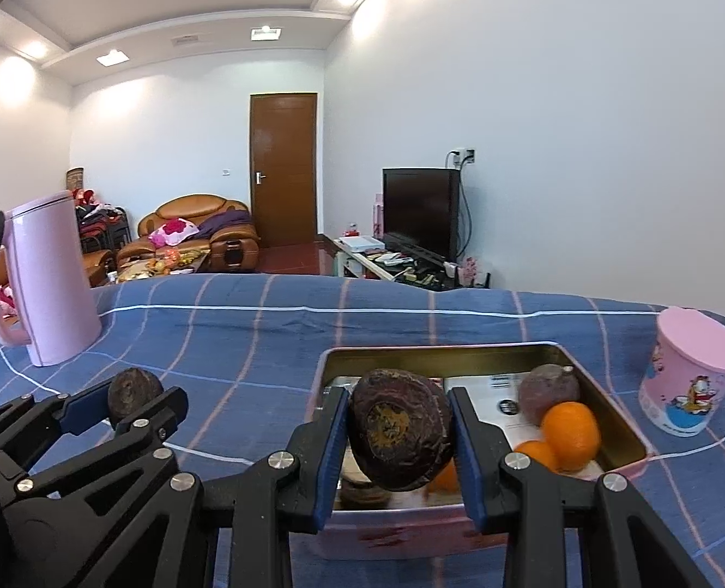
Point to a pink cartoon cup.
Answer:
(689, 371)

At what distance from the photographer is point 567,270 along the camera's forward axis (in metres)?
1.055

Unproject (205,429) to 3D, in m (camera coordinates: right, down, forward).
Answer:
(-0.127, 0.105, 0.230)

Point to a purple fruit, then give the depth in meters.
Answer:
[548,392], 0.203 meters

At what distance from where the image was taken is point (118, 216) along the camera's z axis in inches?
125.31

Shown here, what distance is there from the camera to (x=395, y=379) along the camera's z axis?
103mm

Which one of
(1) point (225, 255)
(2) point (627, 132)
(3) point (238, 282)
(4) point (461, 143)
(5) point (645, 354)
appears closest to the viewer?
(5) point (645, 354)

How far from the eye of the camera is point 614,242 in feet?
2.782

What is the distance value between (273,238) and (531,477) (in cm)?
447.2

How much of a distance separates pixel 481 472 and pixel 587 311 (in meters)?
0.299

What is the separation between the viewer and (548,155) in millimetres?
1055

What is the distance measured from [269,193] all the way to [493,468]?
4.427 meters

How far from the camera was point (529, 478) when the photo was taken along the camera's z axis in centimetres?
6.1

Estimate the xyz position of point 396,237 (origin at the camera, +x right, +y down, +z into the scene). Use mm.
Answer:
(208, -350, 2049)

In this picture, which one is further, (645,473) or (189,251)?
(189,251)

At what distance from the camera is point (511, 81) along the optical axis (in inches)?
44.63

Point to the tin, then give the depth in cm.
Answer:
(618,425), 15.6 cm

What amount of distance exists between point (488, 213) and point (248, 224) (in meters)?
2.693

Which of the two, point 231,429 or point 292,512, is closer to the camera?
point 292,512

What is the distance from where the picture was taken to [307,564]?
13.1cm
